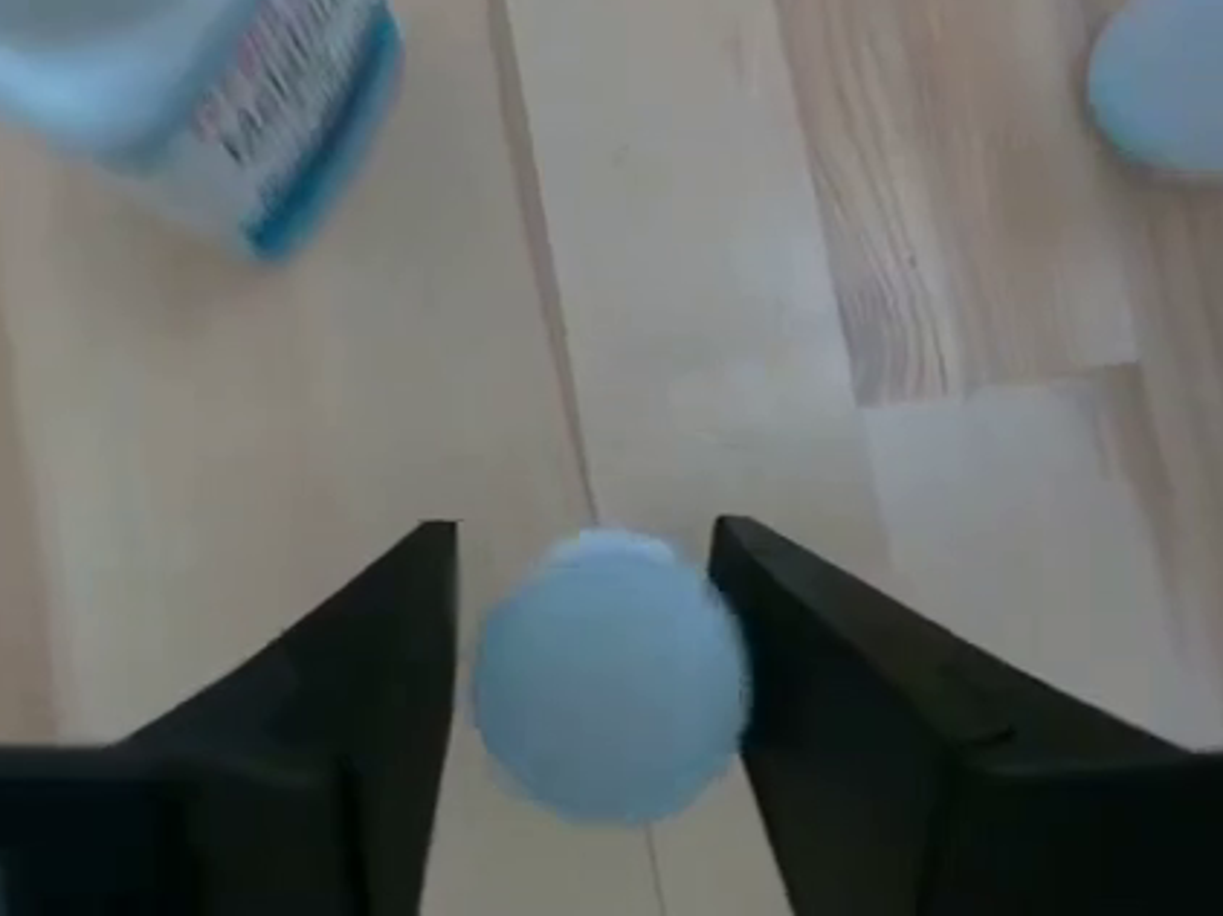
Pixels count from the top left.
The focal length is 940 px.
If a robot that mixes up left and right were told to grab the one on the right in this view, which of the small pale-blue bottle at pixel (610, 679) or the white bottle at pixel (126, 15) would it grab?
the white bottle
Would a person facing the camera see the small pale-blue bottle at pixel (610, 679) to the left of the white bottle at pixel (126, 15)?
yes
